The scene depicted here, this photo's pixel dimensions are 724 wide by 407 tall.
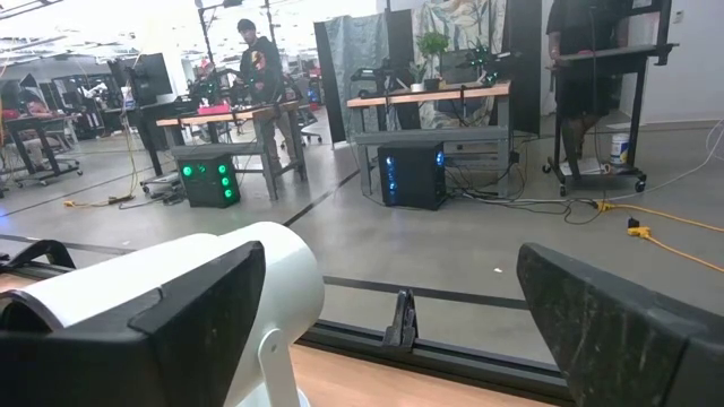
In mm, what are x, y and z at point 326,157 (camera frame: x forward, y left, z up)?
(4438, 456, 565)

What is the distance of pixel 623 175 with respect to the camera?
8.901 feet

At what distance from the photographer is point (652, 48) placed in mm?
2293

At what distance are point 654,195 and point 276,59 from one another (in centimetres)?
316.5

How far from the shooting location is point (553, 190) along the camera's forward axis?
2818 millimetres

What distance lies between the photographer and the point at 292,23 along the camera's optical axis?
432.2cm

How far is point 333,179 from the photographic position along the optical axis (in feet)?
12.083

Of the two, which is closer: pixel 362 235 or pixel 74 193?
pixel 362 235

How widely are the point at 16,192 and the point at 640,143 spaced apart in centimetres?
699.6

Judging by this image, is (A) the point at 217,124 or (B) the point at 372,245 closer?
(B) the point at 372,245

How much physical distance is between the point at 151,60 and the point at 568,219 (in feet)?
12.403

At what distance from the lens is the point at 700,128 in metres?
3.841

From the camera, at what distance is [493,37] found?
3.455 m

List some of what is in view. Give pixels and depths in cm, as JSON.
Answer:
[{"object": "person", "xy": [258, 57], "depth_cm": 323.7}]

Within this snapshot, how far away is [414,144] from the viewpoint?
104.16 inches

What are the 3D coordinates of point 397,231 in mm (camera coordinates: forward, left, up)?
(2498, -228, -182)

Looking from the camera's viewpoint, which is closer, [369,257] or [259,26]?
[369,257]

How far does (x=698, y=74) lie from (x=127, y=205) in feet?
19.591
